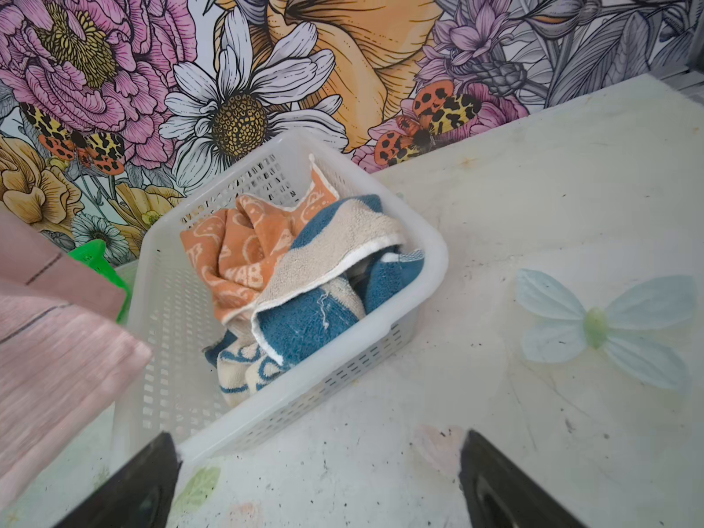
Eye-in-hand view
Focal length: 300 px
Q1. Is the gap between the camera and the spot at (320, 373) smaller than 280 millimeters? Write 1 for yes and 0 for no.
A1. 1

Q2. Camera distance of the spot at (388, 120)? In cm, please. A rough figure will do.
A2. About 45 centimeters.

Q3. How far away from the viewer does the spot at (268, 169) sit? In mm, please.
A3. It's roughly 426 millimeters from the lens.

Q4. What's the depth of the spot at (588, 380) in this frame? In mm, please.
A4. The depth is 216 millimeters.

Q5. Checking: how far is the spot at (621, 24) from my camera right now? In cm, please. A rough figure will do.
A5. 39 centimeters, roughly.

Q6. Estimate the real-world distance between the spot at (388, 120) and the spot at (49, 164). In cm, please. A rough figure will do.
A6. Roughly 61 centimeters in a straight line.

